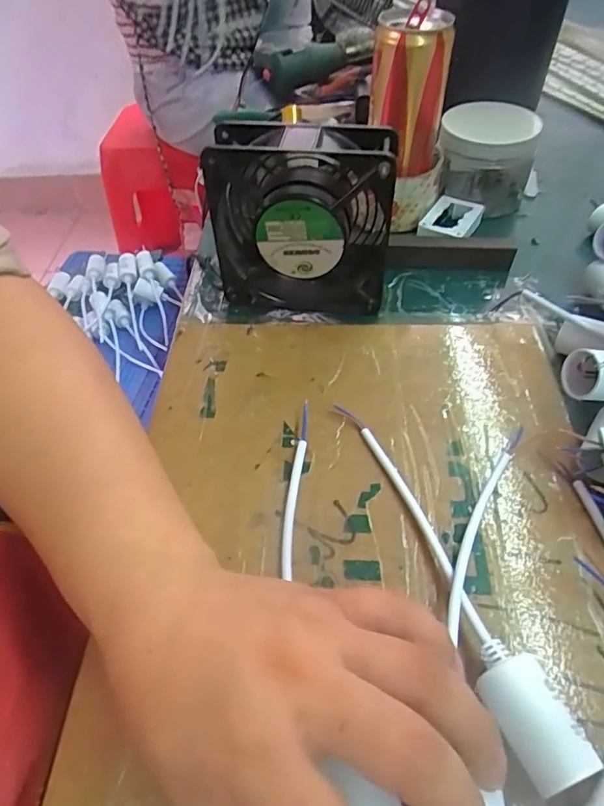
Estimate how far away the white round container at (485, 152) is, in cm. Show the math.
Endpoints: (489, 101), (489, 218)
True size ≈ 10.6 cm
Size in the image = 218 − 101 = 117 px
Focal length ≈ 520 px
Depth = focal length × true size / size in the image = 520 × 10.6 / 117 = 47.1 cm
